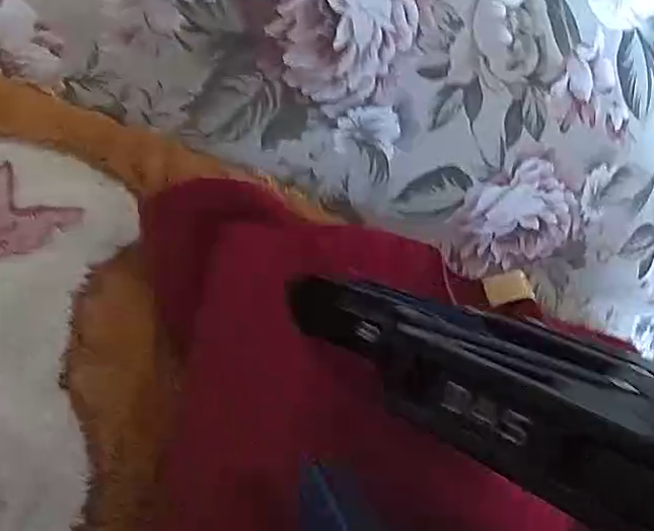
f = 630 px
> How far away from the viewer does the point at (348,5) sit?
265 mm
> I want to know how far the point at (163,434) is from the camera.
170 mm
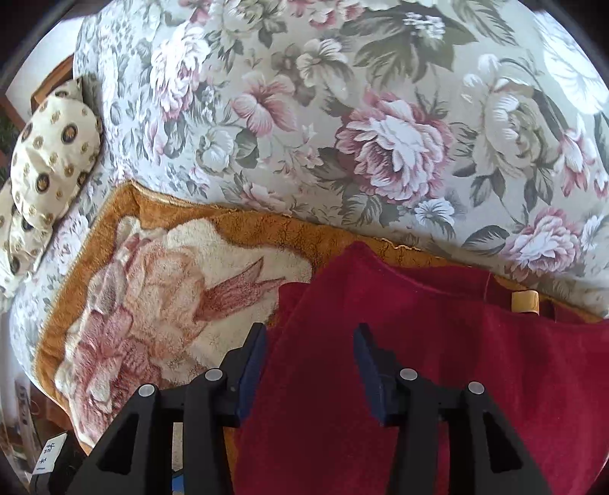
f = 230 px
> How far away from the viewer does the point at (234,369) sit?
80 mm
> I want to know how far the point at (164,233) is from the camera.
262 mm
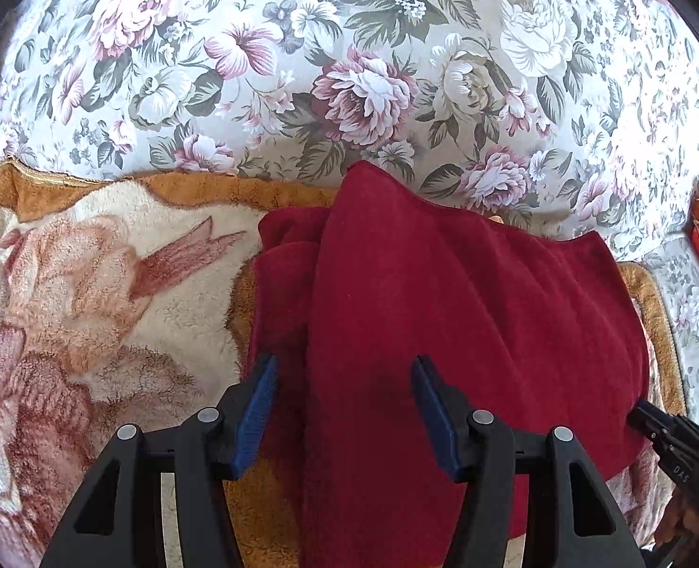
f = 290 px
> How far away from the viewer does the point at (155,266) sit?
169 mm
> I want to know how far the point at (346,101) is from the camera.
201 mm
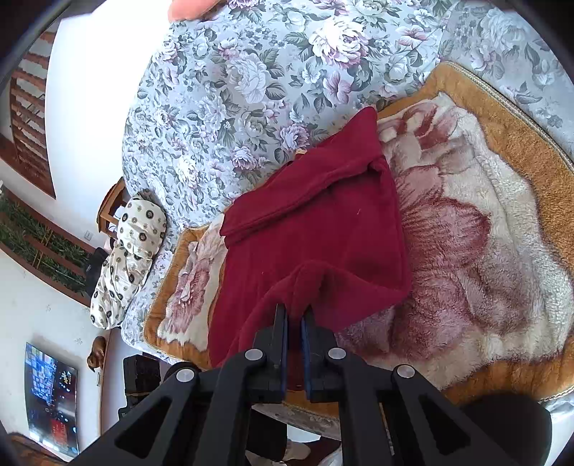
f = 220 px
> How far away from the viewer does the point at (353,242) sit?
198 mm
> I want to know how far the point at (391,100) is from the camera.
292 mm
